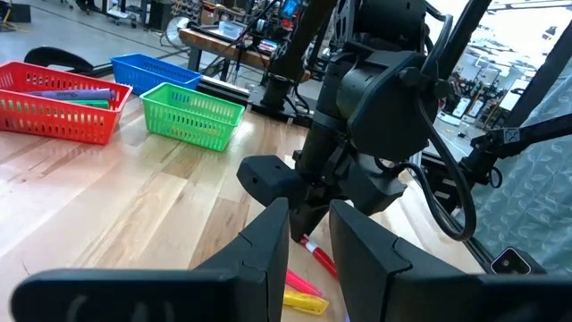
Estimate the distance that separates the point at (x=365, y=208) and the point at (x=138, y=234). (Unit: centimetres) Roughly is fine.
approx 22 cm
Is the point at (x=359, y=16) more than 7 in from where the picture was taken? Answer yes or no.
yes
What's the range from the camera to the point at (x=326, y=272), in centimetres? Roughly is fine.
Looks like 32 cm.
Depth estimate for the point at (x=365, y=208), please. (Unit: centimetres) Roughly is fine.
Its depth is about 27 cm.
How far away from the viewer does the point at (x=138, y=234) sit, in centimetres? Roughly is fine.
Its depth is about 28 cm.
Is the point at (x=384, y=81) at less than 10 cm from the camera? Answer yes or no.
no
